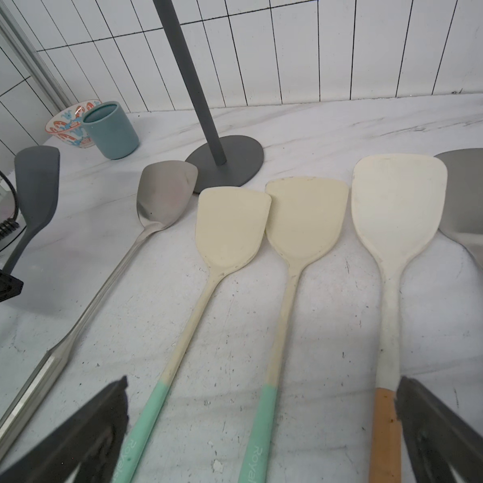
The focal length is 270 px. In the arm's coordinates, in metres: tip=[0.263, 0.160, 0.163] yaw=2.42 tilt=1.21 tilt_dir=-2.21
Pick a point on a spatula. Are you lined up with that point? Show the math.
Spatula: pixel (399, 183)
Spot straight below the gripper: (301, 452)
Offset right in the picture ≈ 0.128 m
Offset up in the picture ≈ 0.212 m
Picture right, in the arm's axes = (cos(yaw), sin(yaw)) = (cos(2.42), sin(2.42)) = (-0.751, 0.661)
Picture up, in the arm's axes = (-sin(yaw), cos(yaw)) = (-0.661, -0.751)
Move = offset right × picture right + offset up × picture up = 0.128 × (-0.751, 0.661) + 0.212 × (-0.661, -0.751) = (-0.236, -0.075) m
Target = tip + move = (0.263, 0.160) + (-0.236, -0.075) = (0.027, 0.085) m
Distance to move = √((-0.236)² + (-0.075)²) = 0.248 m
Lined up (within 0.02 m)? 0.248 ≥ 0.02, so no
